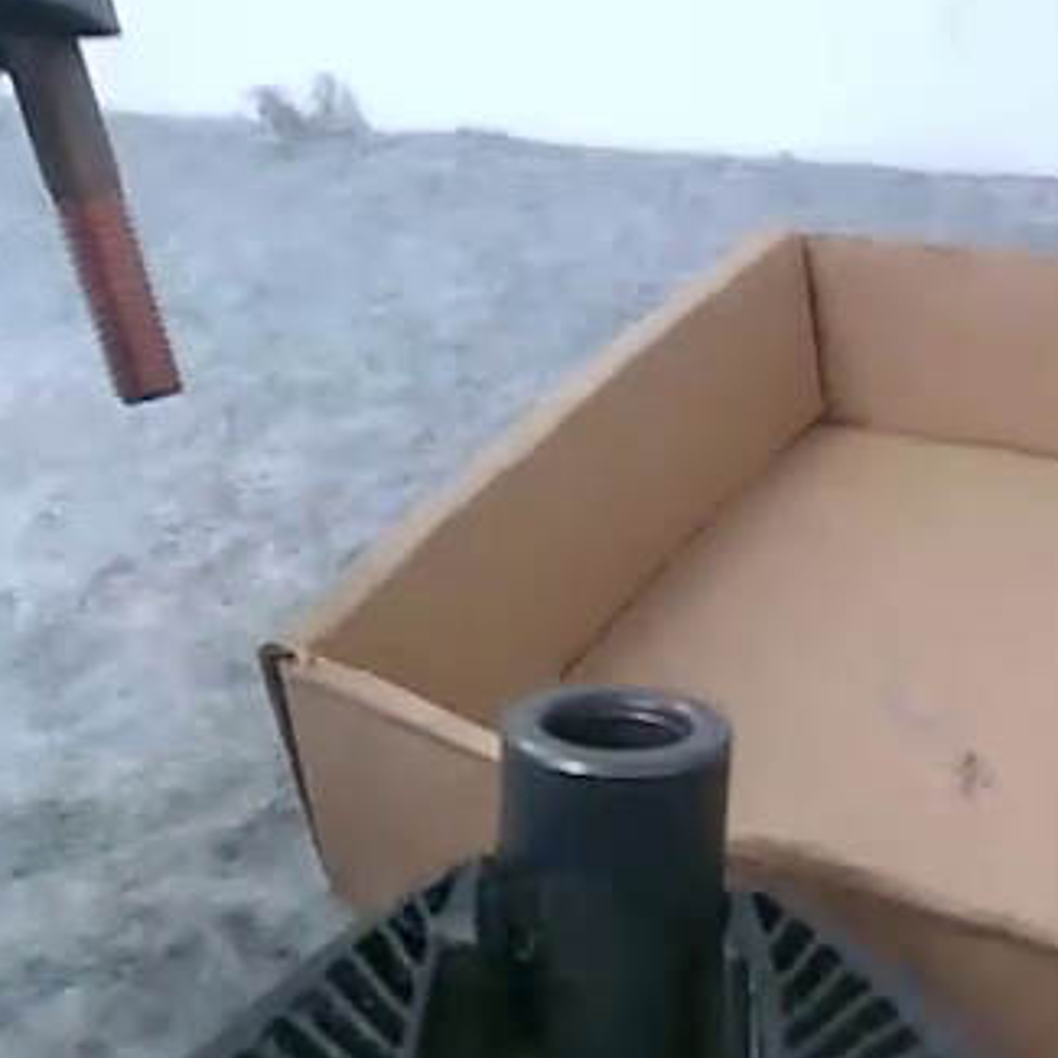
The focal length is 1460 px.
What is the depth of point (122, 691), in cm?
24.6
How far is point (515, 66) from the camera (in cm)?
47.3
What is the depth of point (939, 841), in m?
0.197
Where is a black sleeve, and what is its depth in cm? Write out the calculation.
Location: (610, 913)
Edge pixels: (479, 921), (727, 924)
Size in pixels = √((727 - 479)² + (924 - 921)²) = 248 px
Actual size ≈ 2.0 cm
Distance from the camera = focal length × actual size / size in pixels = 1460 × 2.0 / 248 = 11.8 cm
